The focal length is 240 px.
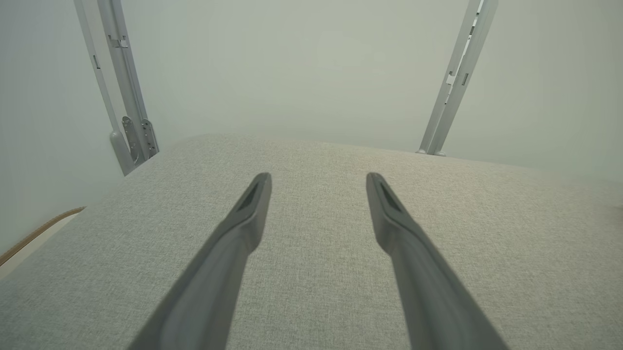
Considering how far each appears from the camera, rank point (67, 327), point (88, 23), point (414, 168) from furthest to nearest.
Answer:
1. point (88, 23)
2. point (414, 168)
3. point (67, 327)

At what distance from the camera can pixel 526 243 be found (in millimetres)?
283

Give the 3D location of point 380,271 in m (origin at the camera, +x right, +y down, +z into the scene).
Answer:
(0.071, 0.107, 0.241)

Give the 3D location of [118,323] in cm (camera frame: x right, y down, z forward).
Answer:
(-16.1, 13.1, 18.6)

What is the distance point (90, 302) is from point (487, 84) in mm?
951

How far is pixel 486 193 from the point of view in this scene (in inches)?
14.54

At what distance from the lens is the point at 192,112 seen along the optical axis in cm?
81.4

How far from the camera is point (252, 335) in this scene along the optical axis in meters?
0.189

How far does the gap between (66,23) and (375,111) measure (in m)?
0.840

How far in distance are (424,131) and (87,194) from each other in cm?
104.8

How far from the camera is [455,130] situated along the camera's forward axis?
2.542 ft

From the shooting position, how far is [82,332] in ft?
0.580

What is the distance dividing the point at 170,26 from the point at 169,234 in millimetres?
686

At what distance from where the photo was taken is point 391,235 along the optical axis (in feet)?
0.255

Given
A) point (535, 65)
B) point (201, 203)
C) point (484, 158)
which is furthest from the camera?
point (484, 158)

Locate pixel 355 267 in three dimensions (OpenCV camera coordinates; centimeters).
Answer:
(4.5, 10.4, 24.2)

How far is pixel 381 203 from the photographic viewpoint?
85mm

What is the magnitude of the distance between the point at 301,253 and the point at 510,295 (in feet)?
0.700

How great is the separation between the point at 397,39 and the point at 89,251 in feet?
2.530

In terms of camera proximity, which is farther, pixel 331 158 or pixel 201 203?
pixel 331 158

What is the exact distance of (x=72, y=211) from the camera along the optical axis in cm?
55.3

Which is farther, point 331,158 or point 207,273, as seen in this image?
point 331,158

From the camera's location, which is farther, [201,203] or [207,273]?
[201,203]
